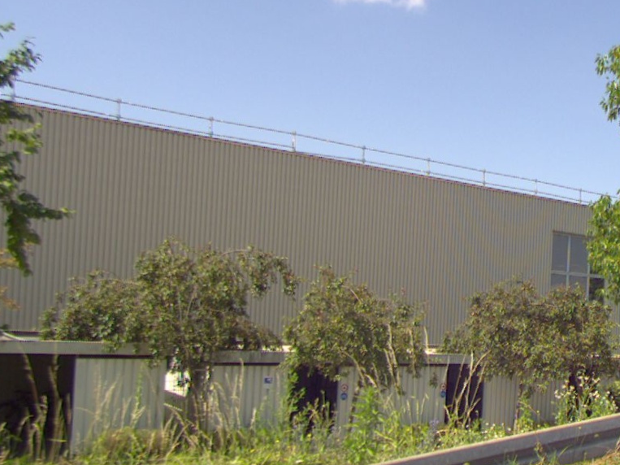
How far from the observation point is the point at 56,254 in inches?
1075

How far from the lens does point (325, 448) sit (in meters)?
20.3

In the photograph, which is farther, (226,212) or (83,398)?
(226,212)

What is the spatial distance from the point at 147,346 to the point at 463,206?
19.5 meters

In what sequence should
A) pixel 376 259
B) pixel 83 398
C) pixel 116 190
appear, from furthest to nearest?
pixel 376 259, pixel 116 190, pixel 83 398

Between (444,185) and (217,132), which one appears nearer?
(217,132)

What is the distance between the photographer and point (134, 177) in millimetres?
28466

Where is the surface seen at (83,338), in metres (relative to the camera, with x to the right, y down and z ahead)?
(-4.62, 2.18, 18.03)

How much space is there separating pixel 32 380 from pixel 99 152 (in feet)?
28.0

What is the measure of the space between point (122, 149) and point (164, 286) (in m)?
10.9

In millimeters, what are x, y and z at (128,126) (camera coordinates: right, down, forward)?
(-5734, -3260, 28495)

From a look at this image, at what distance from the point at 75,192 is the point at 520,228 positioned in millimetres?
18635

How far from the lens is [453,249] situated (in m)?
34.1

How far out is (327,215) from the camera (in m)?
31.6

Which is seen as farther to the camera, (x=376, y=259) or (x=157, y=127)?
(x=376, y=259)

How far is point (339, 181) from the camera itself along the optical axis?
31814 mm

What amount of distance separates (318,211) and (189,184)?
4918 mm

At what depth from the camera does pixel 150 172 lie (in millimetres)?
28719

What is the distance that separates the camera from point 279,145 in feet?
101

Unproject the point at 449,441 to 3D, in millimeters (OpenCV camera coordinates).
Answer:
(3774, 5495, 21553)

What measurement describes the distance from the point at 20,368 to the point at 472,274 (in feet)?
62.2

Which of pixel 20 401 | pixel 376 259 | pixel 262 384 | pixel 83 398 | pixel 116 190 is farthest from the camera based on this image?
pixel 376 259

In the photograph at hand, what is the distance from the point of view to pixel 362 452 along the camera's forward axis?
1963 centimetres
